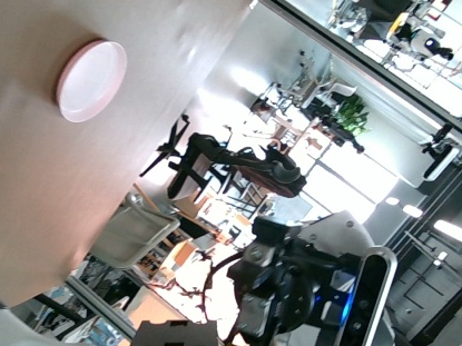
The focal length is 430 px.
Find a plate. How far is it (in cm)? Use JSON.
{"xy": [92, 77], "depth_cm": 86.6}
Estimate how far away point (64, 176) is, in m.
1.061
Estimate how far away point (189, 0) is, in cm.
100.7
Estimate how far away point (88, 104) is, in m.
0.915
